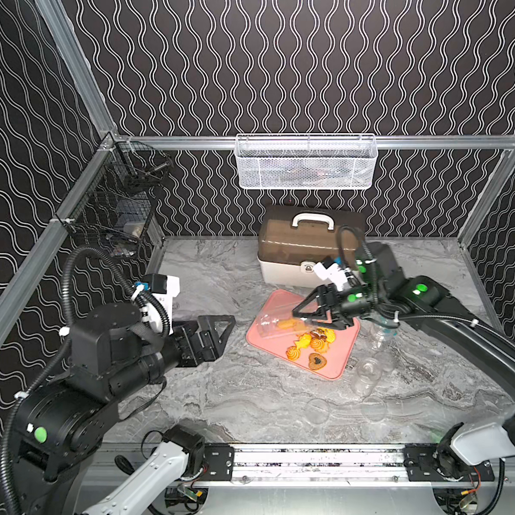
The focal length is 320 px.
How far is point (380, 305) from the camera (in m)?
0.552
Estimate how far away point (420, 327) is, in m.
0.519
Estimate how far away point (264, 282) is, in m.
1.090
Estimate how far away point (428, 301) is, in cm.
51.4
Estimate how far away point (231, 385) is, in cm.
87.8
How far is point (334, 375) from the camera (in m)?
0.882
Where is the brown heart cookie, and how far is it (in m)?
(315, 361), 0.909 m
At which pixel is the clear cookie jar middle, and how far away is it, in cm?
(368, 372), 89.8 cm
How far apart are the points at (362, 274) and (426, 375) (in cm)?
49.4
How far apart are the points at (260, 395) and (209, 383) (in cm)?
14.7
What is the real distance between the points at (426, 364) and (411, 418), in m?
0.163
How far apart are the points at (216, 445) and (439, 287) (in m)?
0.650
